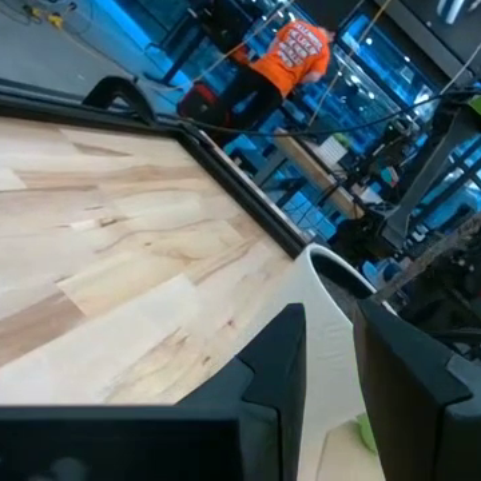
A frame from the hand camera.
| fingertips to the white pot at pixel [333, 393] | 20.6 centimetres |
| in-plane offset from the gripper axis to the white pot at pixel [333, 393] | right by 2.0 centimetres and down by 14.2 centimetres |
